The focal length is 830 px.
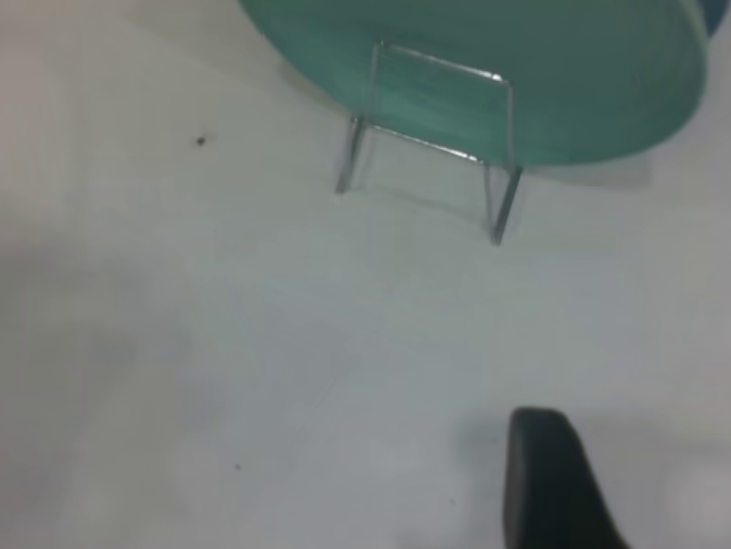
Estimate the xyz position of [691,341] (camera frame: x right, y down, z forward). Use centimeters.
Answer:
(15.8, 3.2, 41.1)

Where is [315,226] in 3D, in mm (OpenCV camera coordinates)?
(-26, -25, 436)

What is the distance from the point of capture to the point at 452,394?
16.25 inches

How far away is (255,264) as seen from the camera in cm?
43.3

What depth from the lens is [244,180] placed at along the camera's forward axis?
17.48 inches

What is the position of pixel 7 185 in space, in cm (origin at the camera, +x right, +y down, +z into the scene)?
(-19.5, -4.9, 45.2)

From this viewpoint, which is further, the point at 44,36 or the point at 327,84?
the point at 44,36

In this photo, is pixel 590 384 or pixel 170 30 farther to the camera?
pixel 170 30

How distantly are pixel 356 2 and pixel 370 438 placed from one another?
20.6 centimetres

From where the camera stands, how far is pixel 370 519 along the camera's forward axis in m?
0.40

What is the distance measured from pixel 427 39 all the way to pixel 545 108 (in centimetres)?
6.4

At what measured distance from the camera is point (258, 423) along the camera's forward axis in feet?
1.36

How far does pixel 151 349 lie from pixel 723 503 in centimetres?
28.5

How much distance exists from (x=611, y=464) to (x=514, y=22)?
0.687 feet

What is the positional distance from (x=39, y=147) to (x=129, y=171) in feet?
0.18

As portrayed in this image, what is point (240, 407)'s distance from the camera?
16.46 inches

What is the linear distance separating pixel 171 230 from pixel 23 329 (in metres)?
0.09

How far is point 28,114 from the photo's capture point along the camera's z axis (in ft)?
1.51

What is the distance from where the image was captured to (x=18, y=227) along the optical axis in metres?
0.45

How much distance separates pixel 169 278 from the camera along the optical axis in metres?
0.43
